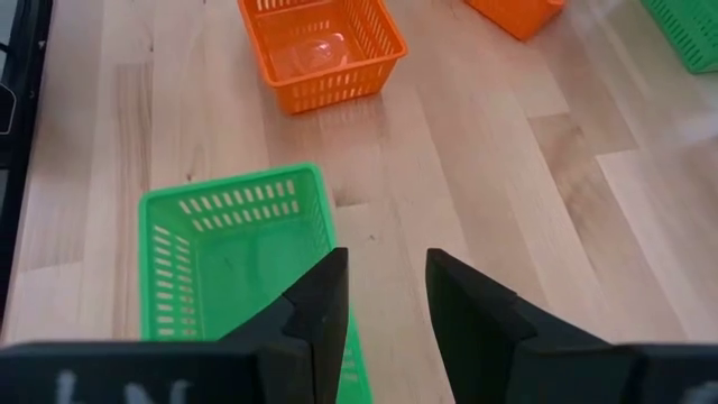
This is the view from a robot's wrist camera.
In the photo, do the fingertips sit to the right or to the left of the green basket @ (238, 231)?

right

Say right or left: where is the orange basket @ (330, 46) relative to the gripper jaws in the photo?

left

Will moving the gripper forward by 0.49 metres undershoot the orange basket @ (330, 46) at the fingertips? Yes or no?

no

